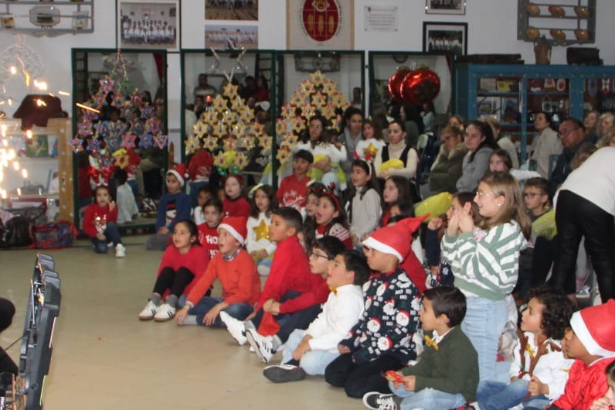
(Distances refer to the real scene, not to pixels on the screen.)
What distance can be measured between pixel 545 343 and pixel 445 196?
2636mm

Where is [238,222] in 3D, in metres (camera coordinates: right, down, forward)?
(-0.54, 0.13, 7.41)

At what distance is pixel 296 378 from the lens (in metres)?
5.67

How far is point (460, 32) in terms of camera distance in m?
12.2

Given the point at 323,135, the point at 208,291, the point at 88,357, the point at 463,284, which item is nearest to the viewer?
the point at 463,284

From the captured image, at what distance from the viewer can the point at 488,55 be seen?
39.4 feet

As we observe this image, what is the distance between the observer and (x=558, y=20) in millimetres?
12451

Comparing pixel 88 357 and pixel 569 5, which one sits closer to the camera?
pixel 88 357

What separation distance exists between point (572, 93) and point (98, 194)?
19.8ft

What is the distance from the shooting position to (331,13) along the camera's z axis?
38.1ft

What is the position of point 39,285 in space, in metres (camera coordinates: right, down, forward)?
(-1.08, 0.32, 3.85)

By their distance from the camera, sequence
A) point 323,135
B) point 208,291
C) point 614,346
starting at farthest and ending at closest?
1. point 323,135
2. point 208,291
3. point 614,346

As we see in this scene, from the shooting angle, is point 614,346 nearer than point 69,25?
Yes

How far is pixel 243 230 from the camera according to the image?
7.63 metres

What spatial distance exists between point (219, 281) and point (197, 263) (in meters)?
0.74

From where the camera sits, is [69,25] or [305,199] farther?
[69,25]

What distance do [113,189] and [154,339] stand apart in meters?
4.06

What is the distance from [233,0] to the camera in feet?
36.9

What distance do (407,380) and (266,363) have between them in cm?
138

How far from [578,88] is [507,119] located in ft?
3.52

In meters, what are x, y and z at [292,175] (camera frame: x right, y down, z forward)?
(-0.14, -0.28, 9.24)

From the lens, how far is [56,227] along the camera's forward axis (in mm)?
10222

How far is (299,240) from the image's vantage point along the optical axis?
6.81 meters
